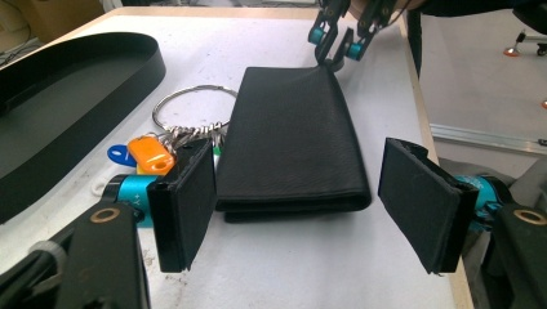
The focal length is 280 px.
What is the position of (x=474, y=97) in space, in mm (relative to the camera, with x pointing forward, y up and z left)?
(1291, 267, -932)

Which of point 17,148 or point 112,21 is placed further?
point 112,21

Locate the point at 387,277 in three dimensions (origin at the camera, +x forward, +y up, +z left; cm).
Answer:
(15.4, -6.8, -6.3)

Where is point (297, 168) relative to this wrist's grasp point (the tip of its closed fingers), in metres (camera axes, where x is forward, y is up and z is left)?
(0.070, -0.001, -0.006)

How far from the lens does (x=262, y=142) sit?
8.08 inches

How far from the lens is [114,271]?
0.05 m

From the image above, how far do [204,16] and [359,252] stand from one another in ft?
1.53

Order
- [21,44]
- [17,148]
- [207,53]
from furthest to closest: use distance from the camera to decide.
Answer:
[21,44] > [207,53] > [17,148]

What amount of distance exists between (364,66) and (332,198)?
0.21 metres

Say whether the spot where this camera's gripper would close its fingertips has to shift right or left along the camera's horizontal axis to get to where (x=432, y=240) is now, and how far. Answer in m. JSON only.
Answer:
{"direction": "right", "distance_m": 0.035}

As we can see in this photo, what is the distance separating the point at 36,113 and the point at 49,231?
6.67 inches

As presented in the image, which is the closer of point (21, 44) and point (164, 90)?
point (164, 90)

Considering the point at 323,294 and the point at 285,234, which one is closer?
the point at 323,294

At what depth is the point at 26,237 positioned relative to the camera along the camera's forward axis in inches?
7.27

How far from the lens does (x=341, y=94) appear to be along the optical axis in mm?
246

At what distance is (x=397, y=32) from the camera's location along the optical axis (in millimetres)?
380

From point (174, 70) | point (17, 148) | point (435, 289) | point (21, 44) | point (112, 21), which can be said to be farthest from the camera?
point (21, 44)

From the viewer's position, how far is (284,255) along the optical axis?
0.17 metres

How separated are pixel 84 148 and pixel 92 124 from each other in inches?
0.86

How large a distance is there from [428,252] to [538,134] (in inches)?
56.16

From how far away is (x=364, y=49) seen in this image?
0.871 feet

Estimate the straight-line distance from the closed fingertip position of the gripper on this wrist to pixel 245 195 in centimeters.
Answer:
6.5

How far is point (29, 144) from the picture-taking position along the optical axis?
254 millimetres

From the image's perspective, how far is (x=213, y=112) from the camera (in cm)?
27.3

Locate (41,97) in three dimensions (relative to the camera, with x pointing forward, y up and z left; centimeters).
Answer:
(31.2, 6.5, 26.1)

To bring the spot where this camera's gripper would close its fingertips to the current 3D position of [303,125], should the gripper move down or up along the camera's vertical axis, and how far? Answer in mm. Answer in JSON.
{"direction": "up", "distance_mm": 30}

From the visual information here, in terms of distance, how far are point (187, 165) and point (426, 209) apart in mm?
71
